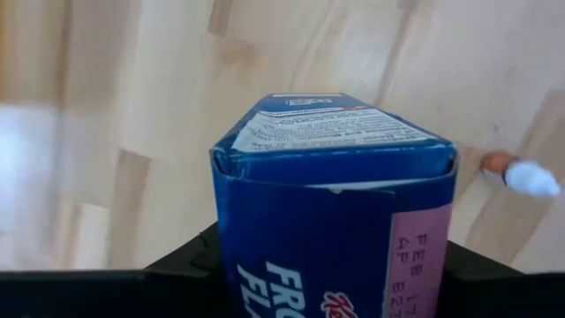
less depth (the point at 101,226 vs the point at 62,33): point at 62,33
the point at 167,64 distance from viewpoint (mm): 190
the point at 522,88 depth (from camera) (mm): 182
the point at 177,228 distance to camera (mm): 223
estimated depth of the point at 274,43 (mm): 183
the point at 544,193 range from camera (mm): 154
the point at 167,64 / the point at 522,88 distance (mm): 232
